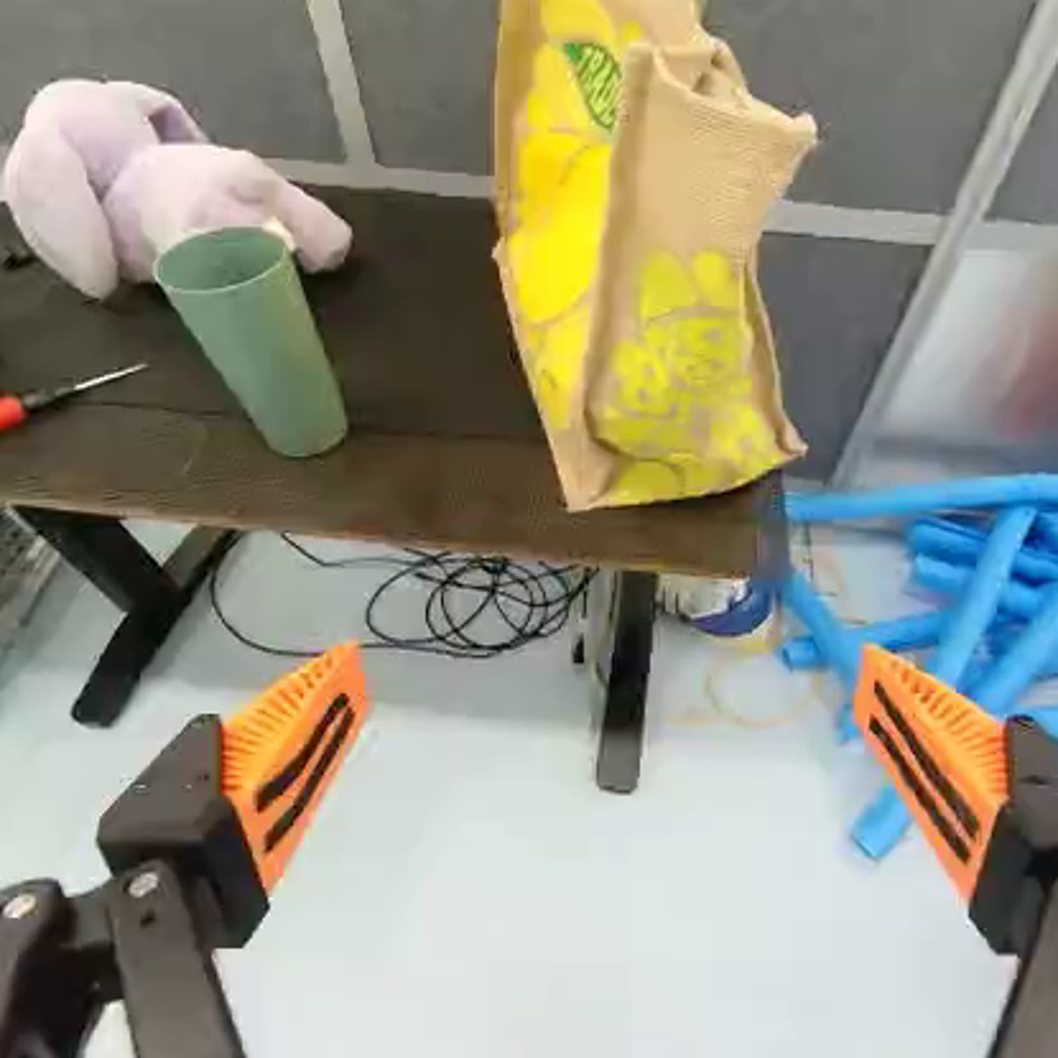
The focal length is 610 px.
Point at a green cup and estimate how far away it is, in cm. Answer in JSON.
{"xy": [279, 388], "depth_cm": 47.4}
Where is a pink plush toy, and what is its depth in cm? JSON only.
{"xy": [115, 177], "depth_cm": 58.6}
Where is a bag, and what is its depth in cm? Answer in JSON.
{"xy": [643, 164], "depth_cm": 31.2}
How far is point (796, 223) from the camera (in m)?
0.871
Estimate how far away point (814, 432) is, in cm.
116.8
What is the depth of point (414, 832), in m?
0.934
